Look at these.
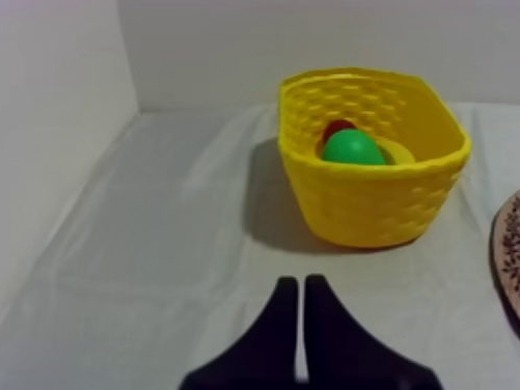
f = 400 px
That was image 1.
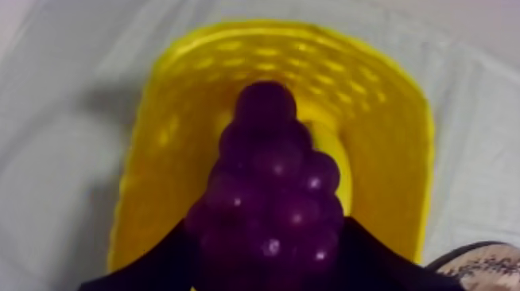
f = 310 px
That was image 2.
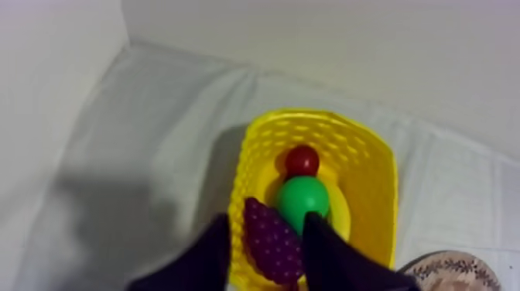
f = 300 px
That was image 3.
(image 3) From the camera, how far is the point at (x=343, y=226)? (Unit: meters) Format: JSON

{"estimate_m": 0.408}

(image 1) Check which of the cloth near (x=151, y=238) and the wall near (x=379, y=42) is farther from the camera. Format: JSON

{"estimate": "wall"}

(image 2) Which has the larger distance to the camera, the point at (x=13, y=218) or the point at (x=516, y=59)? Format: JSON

{"estimate": "point at (x=516, y=59)"}

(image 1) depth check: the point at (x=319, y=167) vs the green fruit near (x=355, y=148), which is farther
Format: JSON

{"estimate": "green fruit near (x=355, y=148)"}

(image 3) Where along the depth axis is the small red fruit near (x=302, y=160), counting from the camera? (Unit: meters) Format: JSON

{"estimate_m": 0.423}

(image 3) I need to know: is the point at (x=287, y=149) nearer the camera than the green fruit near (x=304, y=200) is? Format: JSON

{"estimate": false}

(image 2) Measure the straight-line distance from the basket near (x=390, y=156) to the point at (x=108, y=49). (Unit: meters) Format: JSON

{"estimate_m": 0.325}

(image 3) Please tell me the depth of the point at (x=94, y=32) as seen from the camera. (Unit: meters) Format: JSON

{"estimate_m": 0.442}

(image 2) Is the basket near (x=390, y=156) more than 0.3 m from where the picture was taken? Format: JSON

{"estimate": false}

